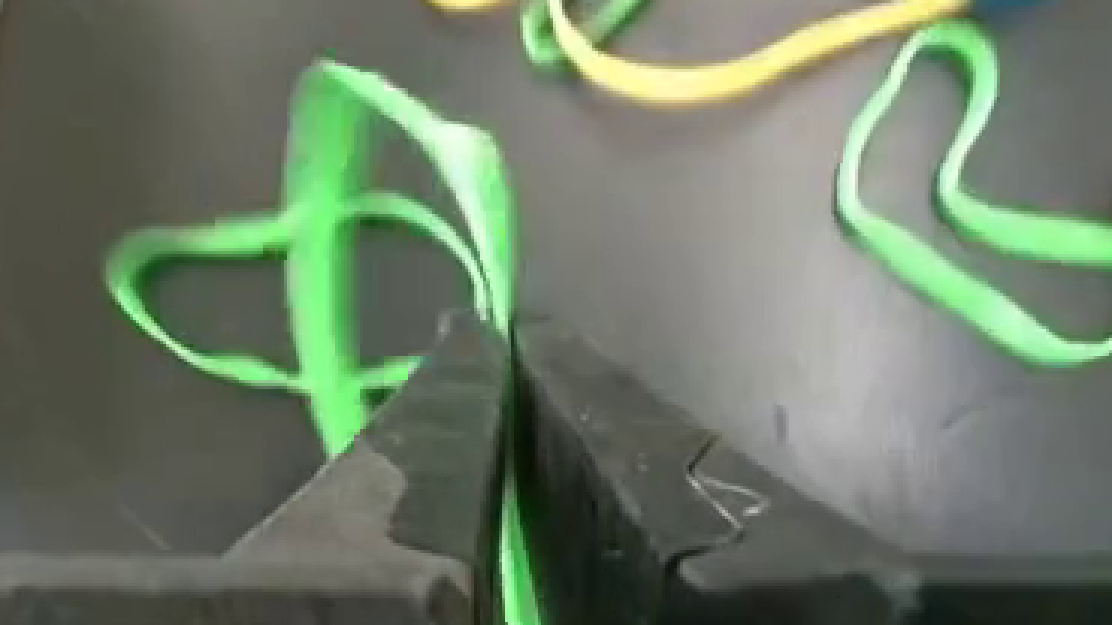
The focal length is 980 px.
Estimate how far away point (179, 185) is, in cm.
20.5
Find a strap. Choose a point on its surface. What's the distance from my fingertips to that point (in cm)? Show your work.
Where the fingertips would meet: pixel (507, 355), depth ≈ 11.0 cm
Strap: pixel (1044, 237), depth ≈ 16.9 cm
Forward = object depth - fingertip depth = 16.9 - 11.0 = 5.9 cm
Right of the fingertips ≈ 9.9 cm
Down from the fingertips ≈ -1.0 cm
Distance = √(forward² + right² + down²) = √(5.9² + 9.9² + (-1.0)²) = 11.6 cm
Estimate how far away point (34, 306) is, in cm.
20.4
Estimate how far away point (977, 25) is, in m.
0.183
